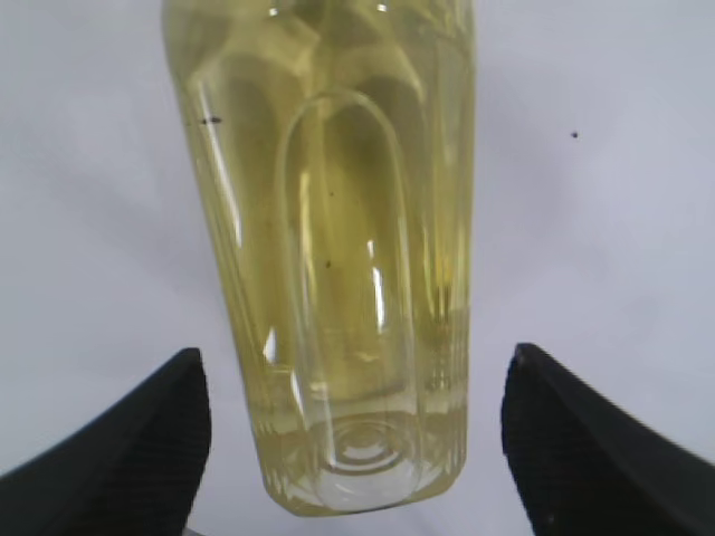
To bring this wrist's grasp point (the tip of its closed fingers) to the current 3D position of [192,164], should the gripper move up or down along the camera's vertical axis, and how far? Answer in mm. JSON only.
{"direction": "up", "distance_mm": 49}

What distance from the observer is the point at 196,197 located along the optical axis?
16.5cm

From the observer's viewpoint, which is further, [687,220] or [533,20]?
[687,220]

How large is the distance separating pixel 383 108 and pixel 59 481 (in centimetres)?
11.6

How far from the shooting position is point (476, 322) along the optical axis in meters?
0.201

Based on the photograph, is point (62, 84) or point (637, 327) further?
point (637, 327)

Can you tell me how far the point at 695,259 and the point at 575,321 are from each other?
0.153ft

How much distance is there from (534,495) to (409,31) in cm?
11.5

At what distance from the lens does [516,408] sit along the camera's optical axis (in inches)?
4.37

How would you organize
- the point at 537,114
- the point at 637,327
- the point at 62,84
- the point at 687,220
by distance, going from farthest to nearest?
the point at 637,327, the point at 687,220, the point at 537,114, the point at 62,84

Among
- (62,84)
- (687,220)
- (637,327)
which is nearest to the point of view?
(62,84)

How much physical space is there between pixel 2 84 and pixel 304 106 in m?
0.078

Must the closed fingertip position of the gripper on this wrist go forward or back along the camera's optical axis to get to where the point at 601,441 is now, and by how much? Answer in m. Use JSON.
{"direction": "back", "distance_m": 0.041}

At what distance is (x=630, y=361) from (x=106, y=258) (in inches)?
7.75

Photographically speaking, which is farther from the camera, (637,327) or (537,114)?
(637,327)

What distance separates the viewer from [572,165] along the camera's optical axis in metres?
0.175

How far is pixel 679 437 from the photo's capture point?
0.809 feet

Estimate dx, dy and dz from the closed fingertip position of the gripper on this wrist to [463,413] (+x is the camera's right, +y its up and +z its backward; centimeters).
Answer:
(4.3, -4.2, -10.3)

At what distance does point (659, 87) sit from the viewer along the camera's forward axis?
6.53 inches

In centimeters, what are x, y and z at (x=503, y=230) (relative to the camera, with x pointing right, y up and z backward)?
(4.8, 0.6, -18.4)

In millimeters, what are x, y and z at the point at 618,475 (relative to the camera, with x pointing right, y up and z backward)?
(34, -30, -73)

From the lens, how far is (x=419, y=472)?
0.153 meters

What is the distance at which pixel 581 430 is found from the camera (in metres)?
0.085

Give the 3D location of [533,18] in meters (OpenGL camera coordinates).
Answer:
(0.048, 0.063, -0.152)

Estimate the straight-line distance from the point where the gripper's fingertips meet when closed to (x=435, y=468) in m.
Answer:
0.054

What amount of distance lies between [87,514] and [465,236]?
13.9 centimetres

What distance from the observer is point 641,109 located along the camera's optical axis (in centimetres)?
16.8
